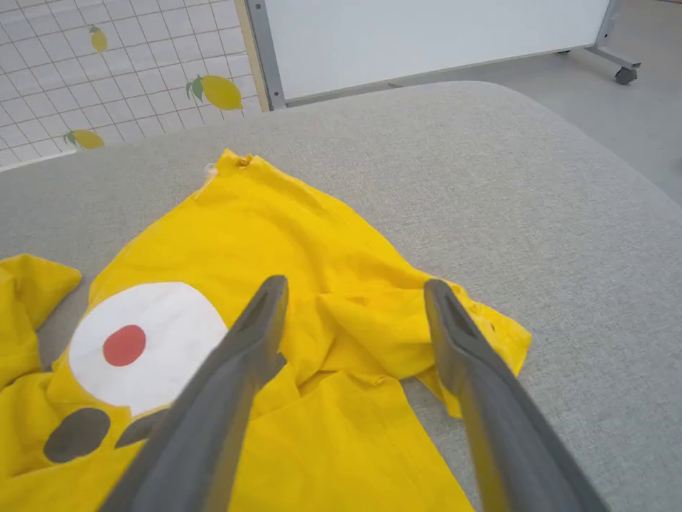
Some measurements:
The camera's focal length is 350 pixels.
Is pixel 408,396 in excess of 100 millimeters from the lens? Yes
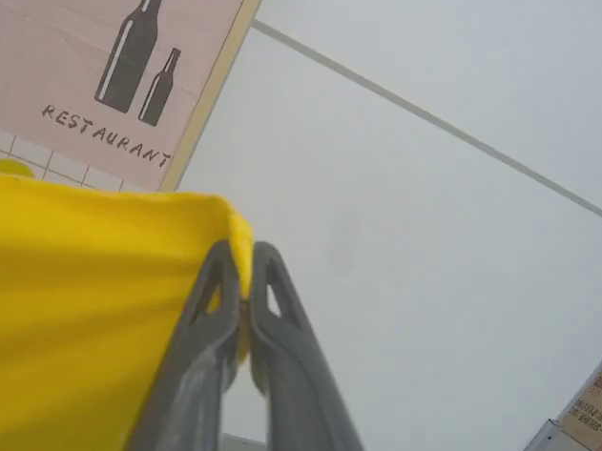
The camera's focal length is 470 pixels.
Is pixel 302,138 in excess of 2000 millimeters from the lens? No
